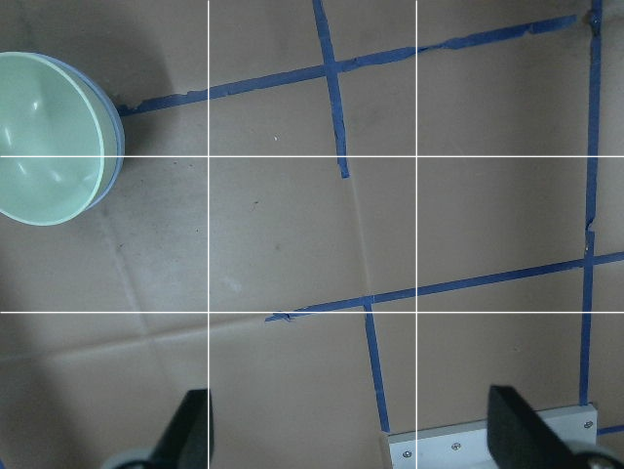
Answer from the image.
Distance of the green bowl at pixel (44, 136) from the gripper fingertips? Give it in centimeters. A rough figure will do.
39 cm
